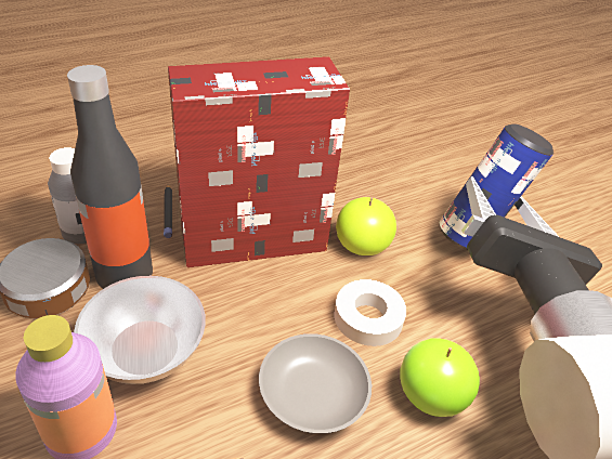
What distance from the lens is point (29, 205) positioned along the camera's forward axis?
0.66 meters

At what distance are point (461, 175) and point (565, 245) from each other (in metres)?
0.27

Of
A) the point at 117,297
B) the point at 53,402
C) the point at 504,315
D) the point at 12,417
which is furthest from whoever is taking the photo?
the point at 504,315

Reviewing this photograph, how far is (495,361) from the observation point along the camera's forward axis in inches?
21.58

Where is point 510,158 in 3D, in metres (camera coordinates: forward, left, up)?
(0.565, -0.200, 0.070)

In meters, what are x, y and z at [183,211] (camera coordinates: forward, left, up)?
(0.547, 0.121, 0.018)

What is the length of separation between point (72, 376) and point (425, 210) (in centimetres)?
46.4

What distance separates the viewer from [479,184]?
0.59m

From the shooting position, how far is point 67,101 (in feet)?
2.74

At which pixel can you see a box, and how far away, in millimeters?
[257, 156], 525 millimeters

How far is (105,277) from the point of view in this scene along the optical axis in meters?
0.55

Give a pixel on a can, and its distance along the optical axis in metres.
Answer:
(42,277), 0.529 metres

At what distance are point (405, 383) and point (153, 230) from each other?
0.33 m

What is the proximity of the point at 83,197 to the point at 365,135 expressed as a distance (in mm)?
453

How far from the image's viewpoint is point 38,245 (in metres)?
0.56

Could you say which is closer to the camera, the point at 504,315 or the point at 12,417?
the point at 12,417

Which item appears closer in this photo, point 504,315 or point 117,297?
point 117,297

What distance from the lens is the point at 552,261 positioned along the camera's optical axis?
0.48m

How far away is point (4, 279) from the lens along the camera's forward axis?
523 mm
